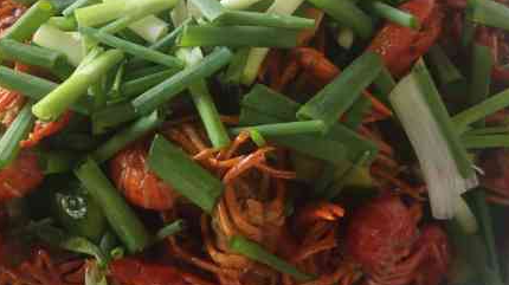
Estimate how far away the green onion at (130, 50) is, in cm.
36.4
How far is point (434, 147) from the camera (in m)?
0.384
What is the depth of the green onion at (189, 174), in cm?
35.0
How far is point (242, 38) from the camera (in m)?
0.365
